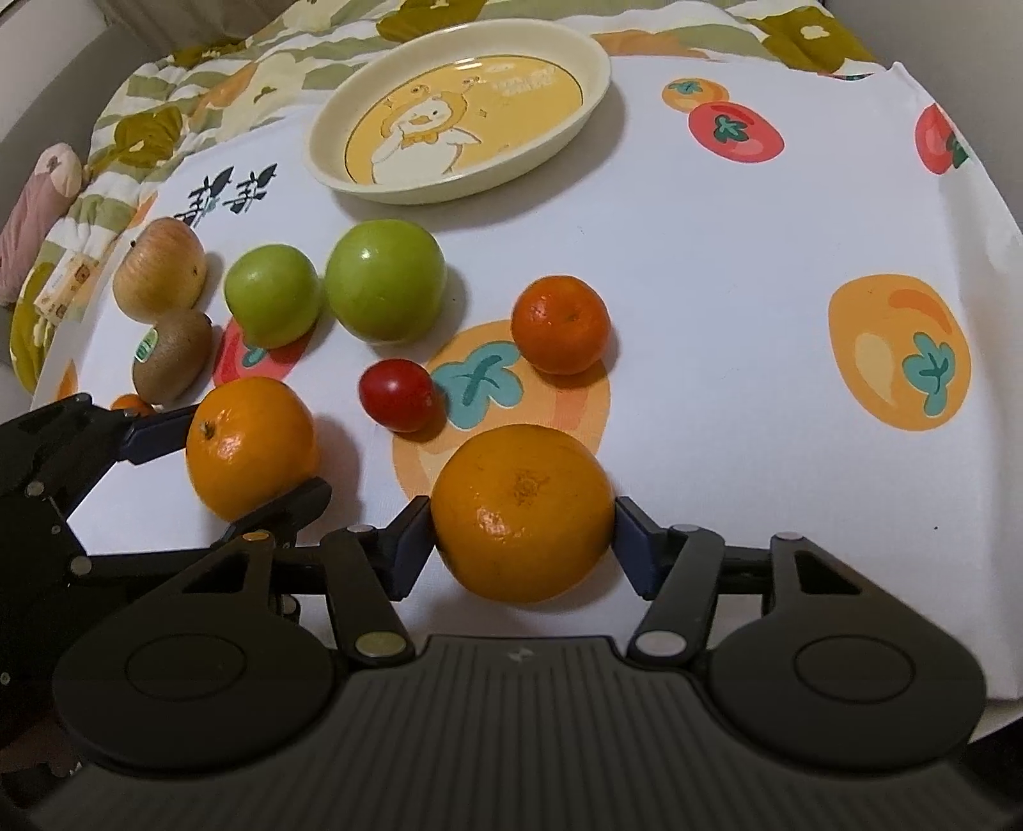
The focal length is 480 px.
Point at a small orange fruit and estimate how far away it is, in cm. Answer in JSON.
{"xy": [520, 503], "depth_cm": 11.7}
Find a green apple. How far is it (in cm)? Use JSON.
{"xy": [385, 278], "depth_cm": 18.3}
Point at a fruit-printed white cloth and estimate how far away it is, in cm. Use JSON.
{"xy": [800, 255], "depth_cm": 19.6}
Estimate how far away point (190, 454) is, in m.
0.154
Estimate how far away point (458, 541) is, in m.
0.119
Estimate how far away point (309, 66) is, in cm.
71.6
